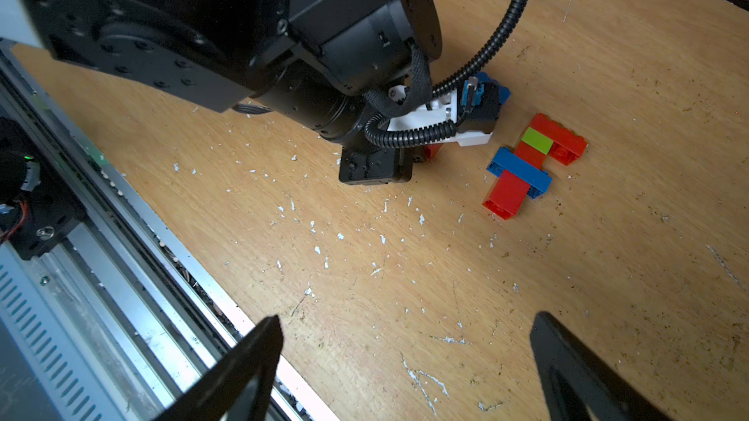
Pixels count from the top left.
Estimate how far the lime green brick sits to the left or right of the gripper tips. (Unit: cm) Tell me briefly. Looks like 15.0 centimeters to the right.
How deep is the lime green brick relative to the fingertips, in the gripper's pointing direction (cm)? Tell me briefly. 23.2 centimeters more.
